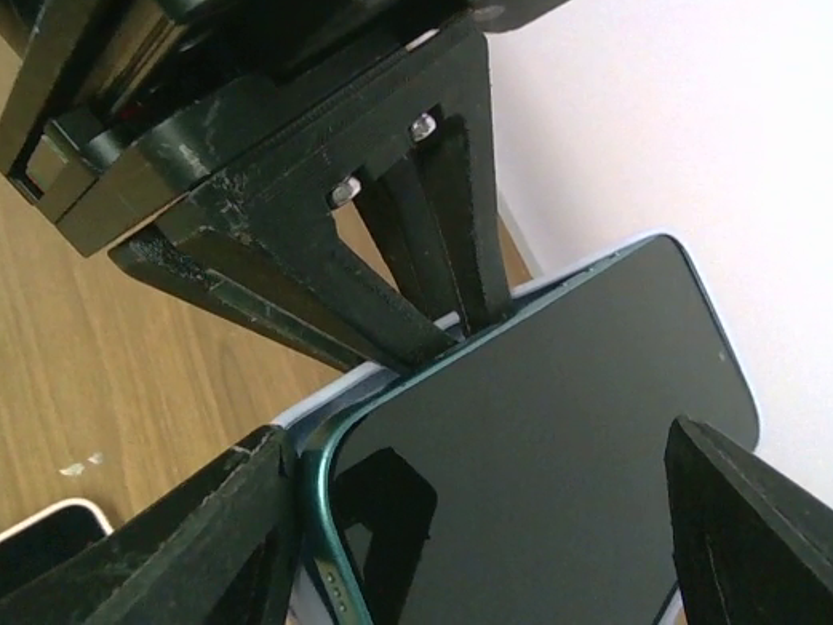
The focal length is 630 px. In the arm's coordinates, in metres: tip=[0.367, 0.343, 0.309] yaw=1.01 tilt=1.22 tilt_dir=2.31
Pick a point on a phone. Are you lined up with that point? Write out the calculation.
Phone: at (488, 489)
Going straight down, the gripper lands at: (446, 478)
Error right in the image ≈ 0.010 m
Error up in the image ≈ 0.001 m
Image right, in the arm's axes = (cos(yaw), sin(yaw)) = (cos(1.01), sin(1.01)) = (0.532, 0.847)
Image up, in the arm's axes = (-sin(yaw), cos(yaw)) = (-0.847, 0.532)
Move = error right × image right + error up × image up = 0.010 × (0.532, 0.847) + 0.001 × (-0.847, 0.532) = (0.004, 0.009) m
Target = tip + move = (0.367, 0.343) + (0.004, 0.009) = (0.371, 0.352) m
Distance to move = √(0.004² + 0.009²) = 0.010 m
Lined up (within 0.02 m)? 0.010 < 0.02, so yes
